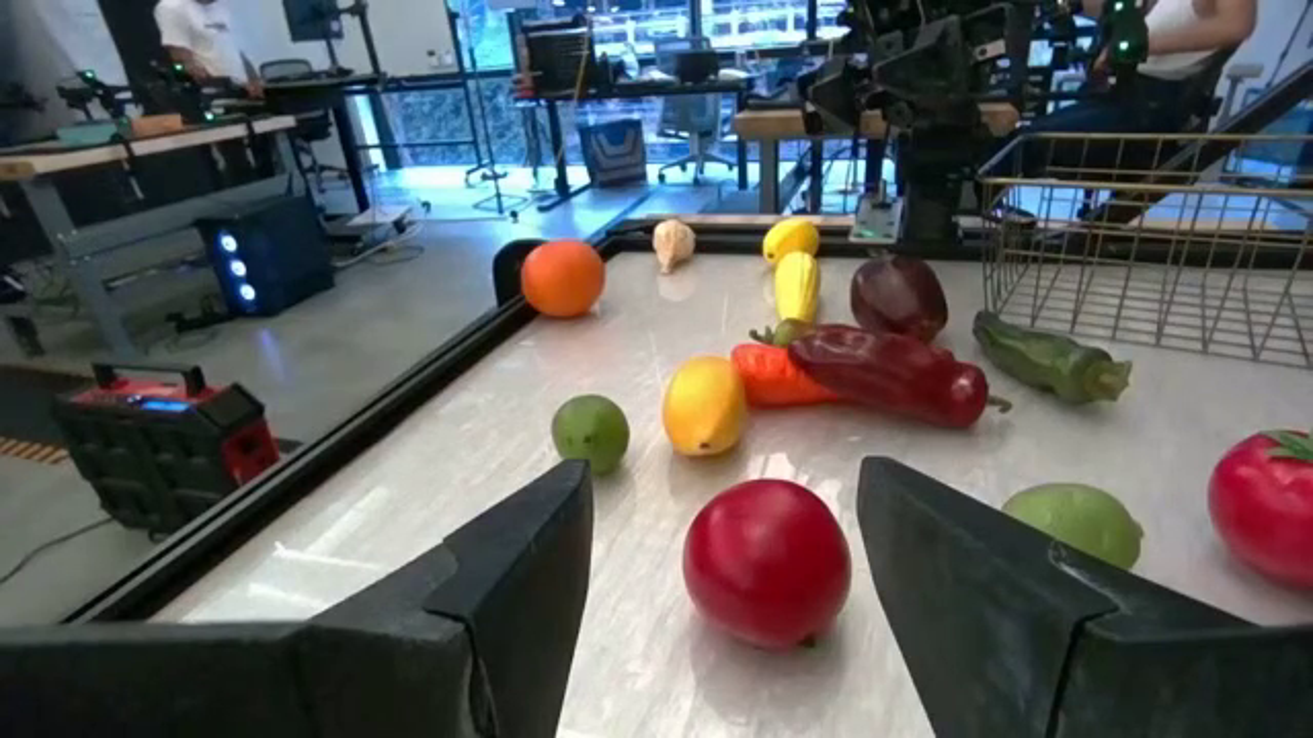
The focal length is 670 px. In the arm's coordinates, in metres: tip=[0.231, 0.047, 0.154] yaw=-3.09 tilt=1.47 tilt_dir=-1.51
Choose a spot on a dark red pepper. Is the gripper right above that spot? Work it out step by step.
Dark red pepper: pixel (891, 372)
Spot straight below the gripper: below the image
Error right in the image: about 0.121 m
Error up in the image: about 0.278 m
Image right, in the arm's axes = (cos(yaw), sin(yaw)) = (cos(-3.09), sin(-3.09)) = (-0.999, -0.052)
Image up, in the arm's axes = (-sin(yaw), cos(yaw)) = (0.052, -0.999)
Move = error right * image right + error up * image up = 0.121 * (-0.999, -0.052) + 0.278 * (0.052, -0.999) = (-0.106, -0.284) m
New position = tip + move = (0.231, 0.047) + (-0.106, -0.284) = (0.125, -0.237) m
Length of the move = sqrt((-0.106)^2 + (-0.284)^2) = 0.303 m
Lined up (within 0.02 m)? 0.303 >= 0.02, so no
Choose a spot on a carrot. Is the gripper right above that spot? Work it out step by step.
Carrot: pixel (782, 388)
Spot straight below the gripper: below the image
Error right in the image: about 0.058 m
Error up in the image: about 0.301 m
Image right, in the arm's axes = (cos(yaw), sin(yaw)) = (cos(-3.09), sin(-3.09)) = (-0.999, -0.052)
Image up, in the arm's axes = (-sin(yaw), cos(yaw)) = (0.052, -0.999)
Move = error right * image right + error up * image up = 0.058 * (-0.999, -0.052) + 0.301 * (0.052, -0.999) = (-0.042, -0.304) m
New position = tip + move = (0.231, 0.047) + (-0.042, -0.304) = (0.189, -0.257) m
Length of the move = sqrt((-0.042)^2 + (-0.304)^2) = 0.307 m
Lined up (within 0.02 m)? 0.307 >= 0.02, so no
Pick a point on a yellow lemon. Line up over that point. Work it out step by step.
Yellow lemon: pixel (704, 411)
Spot straight below the gripper: below the image
Error right in the image: about 0.005 m
Error up in the image: about 0.248 m
Image right, in the arm's axes = (cos(yaw), sin(yaw)) = (cos(-3.09), sin(-3.09)) = (-0.999, -0.052)
Image up, in the arm's axes = (-sin(yaw), cos(yaw)) = (0.052, -0.999)
Move = error right * image right + error up * image up = 0.005 * (-0.999, -0.052) + 0.248 * (0.052, -0.999) = (0.008, -0.248) m
New position = tip + move = (0.231, 0.047) + (0.008, -0.248) = (0.239, -0.201) m
Length of the move = sqrt(0.008^2 + (-0.248)^2) = 0.248 m
Lined up before moving (within 0.02 m)? 0.248 >= 0.02, so no
